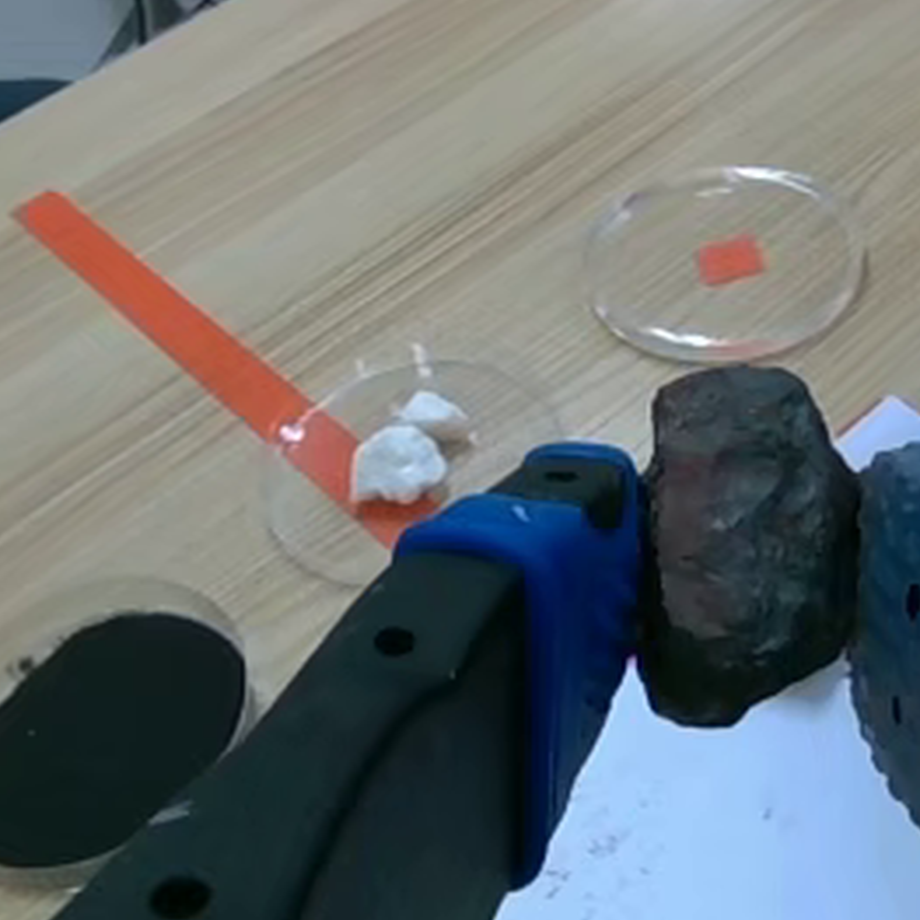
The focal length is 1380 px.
true width of the stone located at (746,487) (cm) ... 2
viewer distance to the stone located at (746,487) (cm) ... 15
the stone located at (746,487) estimated length (cm) ... 4
